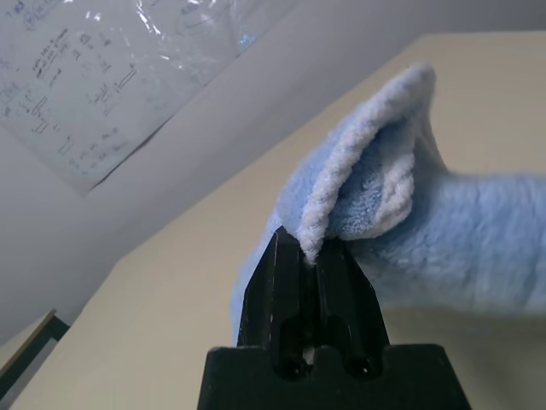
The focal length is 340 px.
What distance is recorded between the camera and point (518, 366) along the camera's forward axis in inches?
7.90

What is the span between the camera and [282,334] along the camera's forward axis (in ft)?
0.253

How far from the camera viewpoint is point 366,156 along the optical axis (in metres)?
0.110

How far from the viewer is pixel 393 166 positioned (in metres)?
0.108

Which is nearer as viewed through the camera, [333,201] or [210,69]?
[333,201]

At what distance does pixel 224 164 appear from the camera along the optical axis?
1333mm

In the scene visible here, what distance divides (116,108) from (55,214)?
60.4 cm

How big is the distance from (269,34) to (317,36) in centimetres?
16.1

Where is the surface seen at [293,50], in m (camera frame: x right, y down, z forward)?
(0.083, -0.522, 1.127)

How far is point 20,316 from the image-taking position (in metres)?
1.799

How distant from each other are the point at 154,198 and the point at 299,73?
77.8 cm

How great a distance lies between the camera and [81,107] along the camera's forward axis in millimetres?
1259

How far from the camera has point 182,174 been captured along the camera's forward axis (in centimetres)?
136.5

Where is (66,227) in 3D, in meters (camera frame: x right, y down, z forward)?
(-0.922, 0.099, 1.519)

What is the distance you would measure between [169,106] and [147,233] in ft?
1.944

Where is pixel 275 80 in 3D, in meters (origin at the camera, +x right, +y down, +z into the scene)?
(0.024, -0.438, 1.174)

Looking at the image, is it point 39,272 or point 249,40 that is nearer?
point 249,40

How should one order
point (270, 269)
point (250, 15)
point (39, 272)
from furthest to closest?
point (39, 272) > point (250, 15) > point (270, 269)

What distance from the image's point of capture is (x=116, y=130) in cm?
129.4

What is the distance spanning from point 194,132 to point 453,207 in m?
1.246

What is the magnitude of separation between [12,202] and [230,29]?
1211mm

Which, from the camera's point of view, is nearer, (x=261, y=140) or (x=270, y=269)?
(x=270, y=269)

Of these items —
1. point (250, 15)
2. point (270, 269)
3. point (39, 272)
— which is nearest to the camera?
point (270, 269)
